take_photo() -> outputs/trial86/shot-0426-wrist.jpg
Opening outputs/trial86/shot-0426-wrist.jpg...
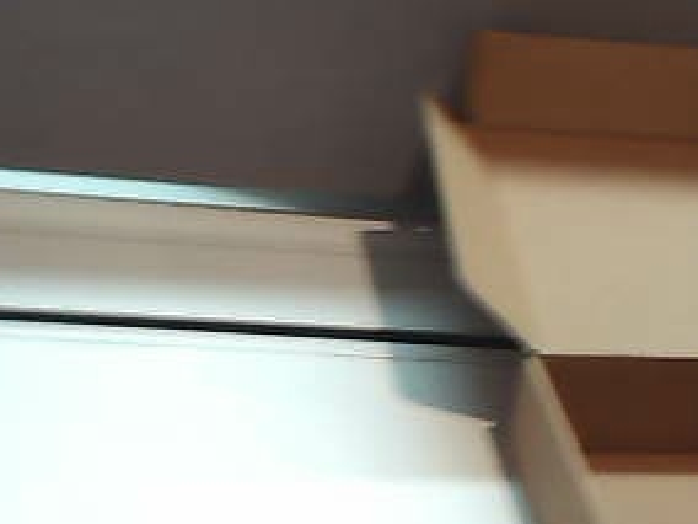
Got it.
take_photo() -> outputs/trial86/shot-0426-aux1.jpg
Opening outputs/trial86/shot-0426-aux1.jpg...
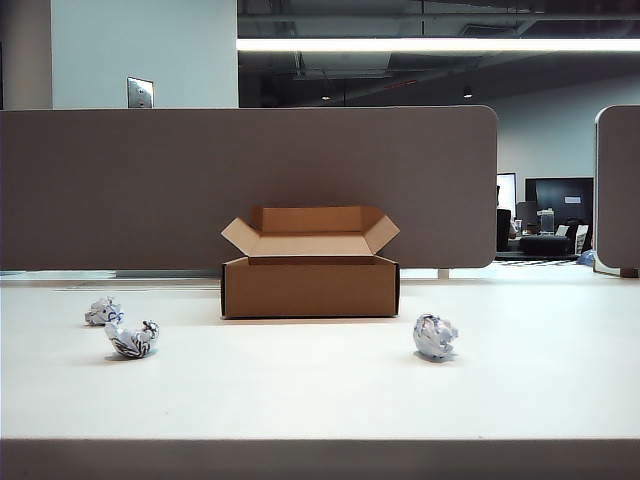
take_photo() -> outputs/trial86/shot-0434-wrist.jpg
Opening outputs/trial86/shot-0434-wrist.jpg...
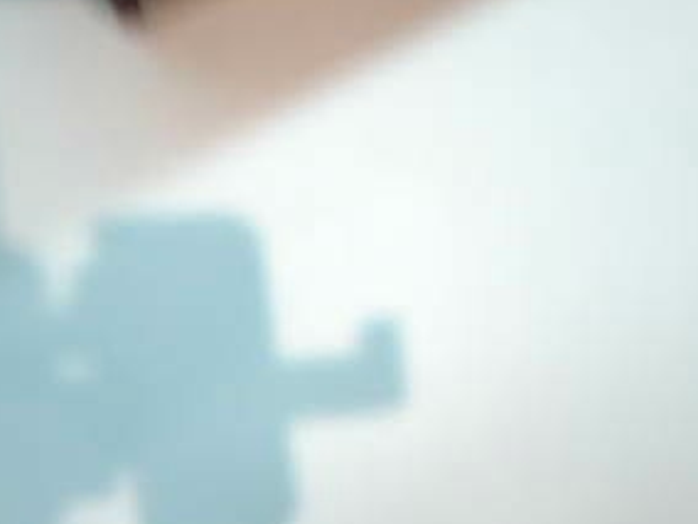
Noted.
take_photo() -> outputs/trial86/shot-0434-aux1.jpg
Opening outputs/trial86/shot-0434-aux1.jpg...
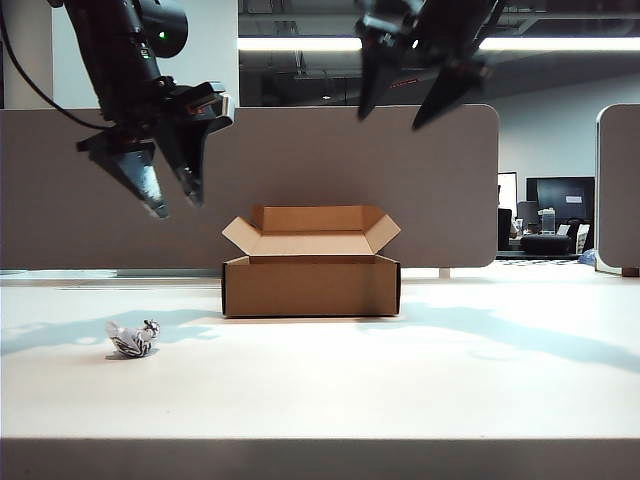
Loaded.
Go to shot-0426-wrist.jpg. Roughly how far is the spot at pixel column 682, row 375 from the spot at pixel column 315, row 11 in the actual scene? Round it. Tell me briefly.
Somewhere around 31 centimetres.
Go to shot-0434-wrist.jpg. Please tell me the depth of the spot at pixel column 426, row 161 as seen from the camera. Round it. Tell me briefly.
It's 23 centimetres away.
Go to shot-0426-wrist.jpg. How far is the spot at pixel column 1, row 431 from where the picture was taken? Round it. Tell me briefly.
Depth: 55 centimetres.
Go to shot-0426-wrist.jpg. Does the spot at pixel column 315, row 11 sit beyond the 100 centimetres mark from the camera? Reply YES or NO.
NO.
